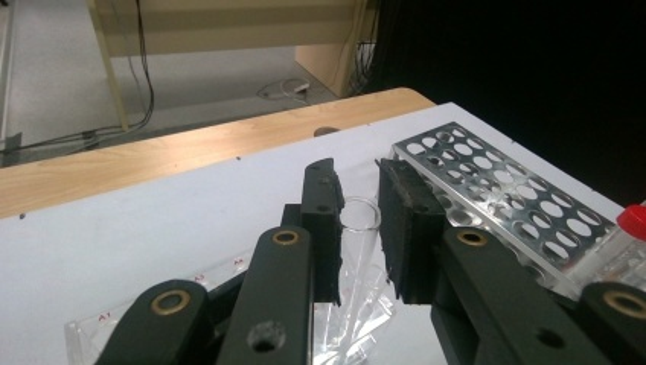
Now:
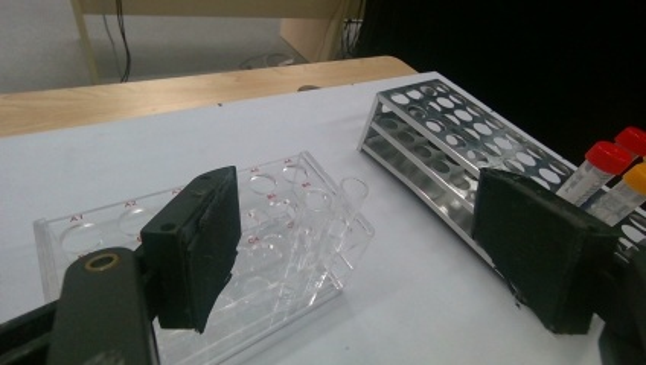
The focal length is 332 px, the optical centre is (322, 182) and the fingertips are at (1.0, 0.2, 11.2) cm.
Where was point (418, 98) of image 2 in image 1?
[433, 145]
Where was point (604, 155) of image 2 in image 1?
[636, 222]
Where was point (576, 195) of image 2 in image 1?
[609, 255]
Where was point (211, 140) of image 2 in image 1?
[231, 198]
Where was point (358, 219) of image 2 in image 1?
[381, 302]
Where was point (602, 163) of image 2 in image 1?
[635, 230]
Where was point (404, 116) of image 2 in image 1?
[419, 167]
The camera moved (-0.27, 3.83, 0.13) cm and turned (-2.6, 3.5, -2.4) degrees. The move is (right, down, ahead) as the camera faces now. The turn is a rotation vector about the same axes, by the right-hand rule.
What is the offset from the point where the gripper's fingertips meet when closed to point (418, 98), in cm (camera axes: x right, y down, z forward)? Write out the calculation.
Match in image 1: (433, 145)
Lens distortion: small
Without the rotation = (433, 145) rotated by (2.6, -3.5, 2.4) degrees = (413, 135)
Disparity in y = 135 - 98 = 37 px
Pixels from centre = 135 - 182 = -47 px
Depth = (focal length · move down - pixels from centre · move ahead) / disparity = (332 · 3.83 - (-47) · 0.13) / 37 = (1271.56 - (-6.11)) / 37 = 1277.67 / 37 = 34.5 cm
Right of the camera = (x - centre x) · depth / focal length = (418 - 322) · 34.5 / 332 = 10.0 cm
Down from the camera = (y - centre y) · depth / focal length = (98 - 182) · 34.5 / 332 = -8.7 cm
From the fingertips = (right, down, depth) - fingertips = (10.0, -8.7, 34.5) - (1.0, 0.2, 11.2) = (9.0, -8.9, 23.3) cm
Is that point where the fingertips would close? no
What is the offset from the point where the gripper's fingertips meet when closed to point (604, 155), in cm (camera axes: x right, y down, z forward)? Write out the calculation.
Match in image 1: (636, 222)
Lens distortion: small
Without the rotation = (636, 222) rotated by (2.6, -3.5, 2.4) degrees = (597, 217)
Disparity in y = 217 - 155 = 62 px
Pixels from centre = 217 - 182 = 35 px
Depth = (focal length · move down - pixels from centre · move ahead) / disparity = (332 · 3.83 - 35 · 0.13) / 62 = (1271.56 - 4.55) / 62 = 1267.01 / 62 = 20.4 cm
Right of the camera ≈ 17.5 cm
Down from the camera ≈ -1.7 cm
From the fingertips = (right, down, depth) - fingertips = (17.5, -1.7, 20.4) - (1.0, 0.2, 11.2) = (16.5, -1.9, 9.2) cm
Is that point where the fingertips would close? no
